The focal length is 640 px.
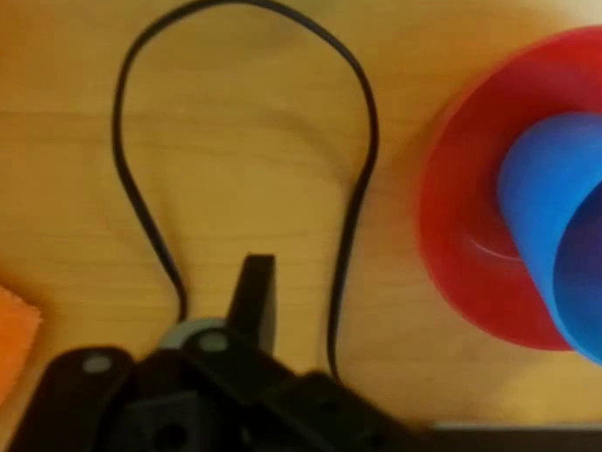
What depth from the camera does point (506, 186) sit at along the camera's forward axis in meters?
0.250

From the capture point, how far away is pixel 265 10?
0.800ft

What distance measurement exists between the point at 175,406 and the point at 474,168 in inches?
7.31

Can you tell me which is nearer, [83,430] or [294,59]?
[83,430]

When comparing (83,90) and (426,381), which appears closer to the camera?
(83,90)

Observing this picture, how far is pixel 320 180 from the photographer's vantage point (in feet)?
0.885

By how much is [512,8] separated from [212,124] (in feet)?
0.414

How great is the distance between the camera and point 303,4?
24.3 centimetres

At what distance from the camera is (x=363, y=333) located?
11.70 inches

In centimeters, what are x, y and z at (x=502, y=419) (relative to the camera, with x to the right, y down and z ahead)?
(9.9, 9.5, 31.6)

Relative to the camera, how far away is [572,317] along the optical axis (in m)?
0.214

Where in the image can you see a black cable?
[370, 112]

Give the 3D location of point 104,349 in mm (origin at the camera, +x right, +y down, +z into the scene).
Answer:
(-33, 21, 110)

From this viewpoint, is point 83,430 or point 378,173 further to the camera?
point 378,173

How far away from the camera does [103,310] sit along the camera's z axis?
29.1 cm

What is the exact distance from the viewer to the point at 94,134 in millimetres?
261

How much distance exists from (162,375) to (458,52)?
186 millimetres

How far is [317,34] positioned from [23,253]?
0.155 metres

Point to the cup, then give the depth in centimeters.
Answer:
(540, 173), 22.1 centimeters
